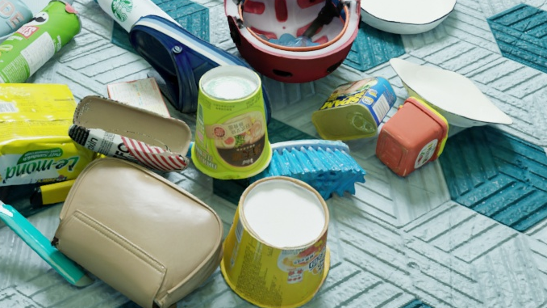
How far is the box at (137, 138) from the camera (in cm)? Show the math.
Opposite edges: (73, 117), (187, 150)
Real span ~ 15.7 cm
Span in the image = sqrt((187 - 73)**2 + (150 - 117)**2) = 119 px
Focal length ~ 740 px
Depth = focal length * real span / span in the image = 740 * 15.7 / 119 = 97.6 cm
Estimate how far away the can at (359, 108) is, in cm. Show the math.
Opposite edges: (311, 121), (396, 99)
Real span ~ 12.9 cm
Span in the image = sqrt((396 - 311)**2 + (121 - 99)**2) = 88 px
Depth = focal length * real span / span in the image = 740 * 12.9 / 88 = 108.5 cm
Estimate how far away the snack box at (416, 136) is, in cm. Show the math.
Opposite edges: (437, 112), (387, 166)
Real span ~ 10.6 cm
Span in the image = sqrt((437 - 387)**2 + (166 - 112)**2) = 74 px
Depth = focal length * real span / span in the image = 740 * 10.6 / 74 = 106.0 cm
